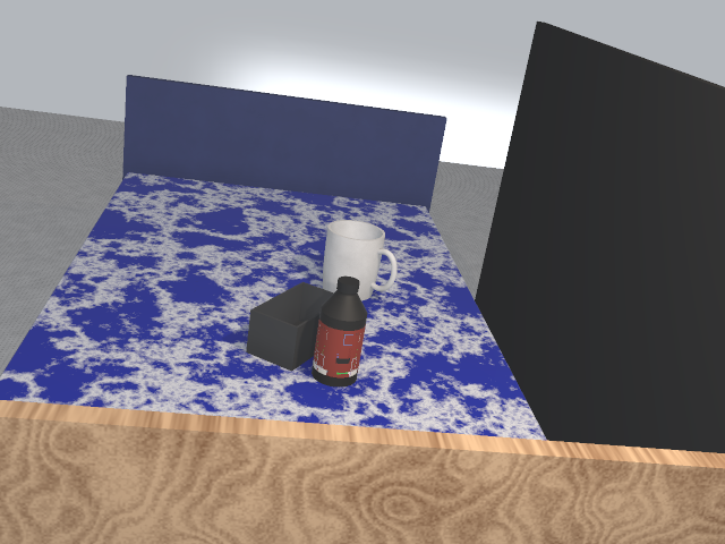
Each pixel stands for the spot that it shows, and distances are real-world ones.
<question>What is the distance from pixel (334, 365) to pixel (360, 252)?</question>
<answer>294 millimetres.</answer>
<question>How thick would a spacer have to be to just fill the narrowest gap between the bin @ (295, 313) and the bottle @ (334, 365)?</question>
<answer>18 millimetres.</answer>
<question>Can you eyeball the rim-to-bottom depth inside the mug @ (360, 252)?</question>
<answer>109 millimetres.</answer>
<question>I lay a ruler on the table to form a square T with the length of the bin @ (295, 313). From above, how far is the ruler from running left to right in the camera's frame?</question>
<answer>25 degrees.</answer>
